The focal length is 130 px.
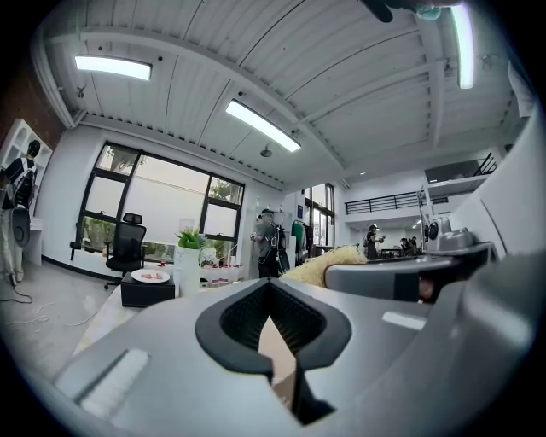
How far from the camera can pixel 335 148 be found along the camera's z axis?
2209mm

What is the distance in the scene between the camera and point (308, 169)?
3.11 m

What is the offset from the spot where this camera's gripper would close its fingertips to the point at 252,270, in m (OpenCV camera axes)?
(-0.350, 1.088, 2.452)

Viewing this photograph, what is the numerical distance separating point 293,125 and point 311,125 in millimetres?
305

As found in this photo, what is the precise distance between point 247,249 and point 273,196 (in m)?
1.82

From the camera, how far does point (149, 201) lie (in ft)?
6.67

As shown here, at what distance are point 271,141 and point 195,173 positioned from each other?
189.2 cm

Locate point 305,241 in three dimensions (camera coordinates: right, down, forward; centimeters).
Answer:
(116.5, 80.8, 396.3)

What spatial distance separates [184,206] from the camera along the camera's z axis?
2.51 m

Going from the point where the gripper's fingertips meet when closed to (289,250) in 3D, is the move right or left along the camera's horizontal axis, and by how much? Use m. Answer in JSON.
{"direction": "right", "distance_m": 0.515}

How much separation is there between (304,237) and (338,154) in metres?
2.57

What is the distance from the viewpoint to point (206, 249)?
2656mm

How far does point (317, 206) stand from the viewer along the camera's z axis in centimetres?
564.4

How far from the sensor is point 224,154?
9.050ft

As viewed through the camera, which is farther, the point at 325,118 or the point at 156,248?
the point at 156,248

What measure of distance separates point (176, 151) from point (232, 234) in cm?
231.5

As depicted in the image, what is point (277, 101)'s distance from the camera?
1.27 metres

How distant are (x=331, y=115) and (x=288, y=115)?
2.246 ft

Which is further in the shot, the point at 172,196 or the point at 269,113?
the point at 172,196

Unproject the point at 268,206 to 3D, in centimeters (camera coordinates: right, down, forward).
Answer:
(-2.4, -23.8, 312.7)

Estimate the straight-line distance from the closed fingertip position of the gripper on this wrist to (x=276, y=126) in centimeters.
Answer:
188.8

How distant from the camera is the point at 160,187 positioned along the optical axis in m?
2.19

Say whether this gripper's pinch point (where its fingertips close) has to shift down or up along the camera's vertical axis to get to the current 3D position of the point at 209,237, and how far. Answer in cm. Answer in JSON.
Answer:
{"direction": "down", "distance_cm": 45.2}

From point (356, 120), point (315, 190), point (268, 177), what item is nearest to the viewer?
point (356, 120)

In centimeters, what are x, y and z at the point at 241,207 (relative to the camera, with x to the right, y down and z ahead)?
(-75.0, -21.3, 335.4)

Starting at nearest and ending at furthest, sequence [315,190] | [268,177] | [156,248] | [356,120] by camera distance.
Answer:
1. [356,120]
2. [156,248]
3. [268,177]
4. [315,190]

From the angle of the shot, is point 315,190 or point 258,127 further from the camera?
point 315,190
